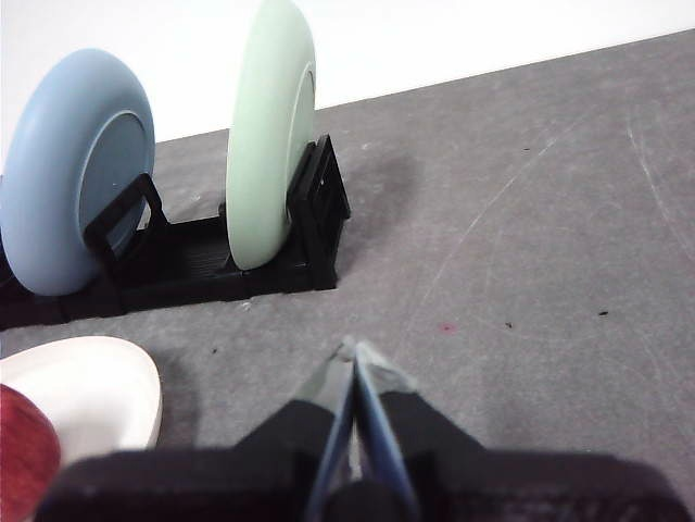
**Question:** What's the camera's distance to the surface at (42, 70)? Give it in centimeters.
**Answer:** Its depth is about 76 cm.

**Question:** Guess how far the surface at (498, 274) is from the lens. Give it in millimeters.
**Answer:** It's about 336 mm away.

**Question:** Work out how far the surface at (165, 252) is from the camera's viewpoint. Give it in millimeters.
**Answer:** Approximately 466 mm.

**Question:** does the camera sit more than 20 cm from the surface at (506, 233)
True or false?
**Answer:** True

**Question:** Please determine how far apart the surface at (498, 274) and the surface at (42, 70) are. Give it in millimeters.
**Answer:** Looks like 784 mm.

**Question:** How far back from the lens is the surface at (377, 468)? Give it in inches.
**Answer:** Maybe 4 in.

